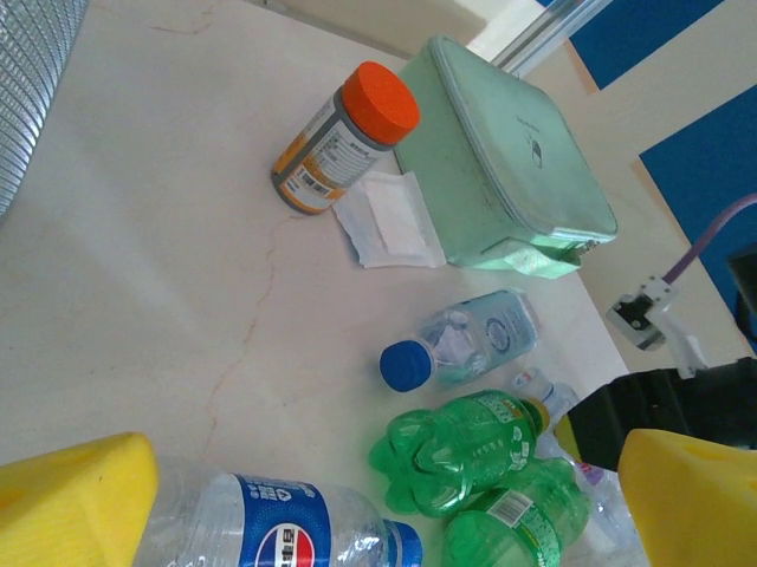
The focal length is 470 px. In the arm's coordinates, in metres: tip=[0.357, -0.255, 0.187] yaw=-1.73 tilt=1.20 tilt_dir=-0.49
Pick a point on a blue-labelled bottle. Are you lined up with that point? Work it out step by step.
Blue-labelled bottle: pixel (278, 521)
Going straight down, the gripper lands at: (182, 526)
Error right in the picture ≈ 0.038 m
Error up in the picture ≈ 0.006 m
Picture right, in the arm's axes = (cos(yaw), sin(yaw)) = (cos(-1.73), sin(-1.73)) = (-0.159, -0.987)
Picture up, in the arm's axes = (-sin(yaw), cos(yaw)) = (0.987, -0.159)
Move = error right × picture right + error up × picture up = 0.038 × (-0.159, -0.987) + 0.006 × (0.987, -0.159) = (0.000, -0.038) m
New position = tip + move = (0.357, -0.255) + (0.000, -0.038) = (0.357, -0.293) m
Length of the move = √(0.000² + (-0.038)²) = 0.038 m
Lined up (within 0.02 m)? 0.038 ≥ 0.02, so no
